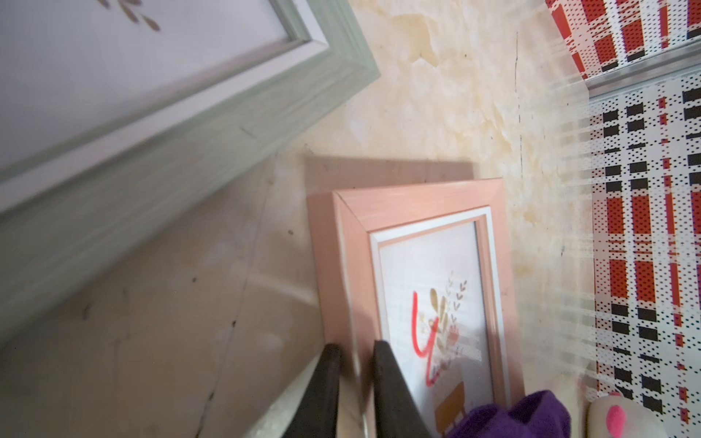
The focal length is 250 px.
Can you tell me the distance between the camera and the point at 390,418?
0.061 m

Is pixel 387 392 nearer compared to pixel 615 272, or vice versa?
pixel 387 392

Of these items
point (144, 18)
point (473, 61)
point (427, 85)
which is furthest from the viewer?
point (473, 61)

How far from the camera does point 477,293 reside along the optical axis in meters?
0.160

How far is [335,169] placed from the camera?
107 millimetres

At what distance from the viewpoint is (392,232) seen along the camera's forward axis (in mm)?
103

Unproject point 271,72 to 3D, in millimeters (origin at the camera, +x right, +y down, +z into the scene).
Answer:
(-25, -41, 75)

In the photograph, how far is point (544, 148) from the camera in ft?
0.972

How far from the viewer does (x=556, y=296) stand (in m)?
0.306

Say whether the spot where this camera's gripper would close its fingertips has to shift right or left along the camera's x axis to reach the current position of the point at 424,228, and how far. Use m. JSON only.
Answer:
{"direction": "right", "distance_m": 0.034}

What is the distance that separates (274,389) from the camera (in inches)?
3.50

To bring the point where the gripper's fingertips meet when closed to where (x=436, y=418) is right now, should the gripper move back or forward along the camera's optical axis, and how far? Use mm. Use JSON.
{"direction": "forward", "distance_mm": 36}

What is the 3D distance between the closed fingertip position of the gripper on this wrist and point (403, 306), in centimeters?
3.4

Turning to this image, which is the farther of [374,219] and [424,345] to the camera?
[424,345]

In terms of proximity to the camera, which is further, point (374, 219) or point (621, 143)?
point (621, 143)

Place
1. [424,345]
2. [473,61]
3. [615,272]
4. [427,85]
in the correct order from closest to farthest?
[424,345] → [427,85] → [473,61] → [615,272]

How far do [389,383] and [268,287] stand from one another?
0.049 meters

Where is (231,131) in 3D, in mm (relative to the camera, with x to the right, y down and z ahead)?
(-32, -21, 65)

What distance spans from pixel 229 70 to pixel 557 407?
9.58 inches

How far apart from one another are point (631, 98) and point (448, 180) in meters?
0.640

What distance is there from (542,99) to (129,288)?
40.0 cm

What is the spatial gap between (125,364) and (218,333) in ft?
0.072

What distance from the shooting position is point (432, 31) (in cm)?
15.6

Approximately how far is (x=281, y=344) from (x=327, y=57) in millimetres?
99

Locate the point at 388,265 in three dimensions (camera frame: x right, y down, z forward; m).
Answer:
(0.016, 0.021, 0.110)

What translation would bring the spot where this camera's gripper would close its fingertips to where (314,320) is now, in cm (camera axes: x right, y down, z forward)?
(-1.6, -1.1, 0.4)

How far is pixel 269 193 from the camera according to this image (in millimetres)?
89
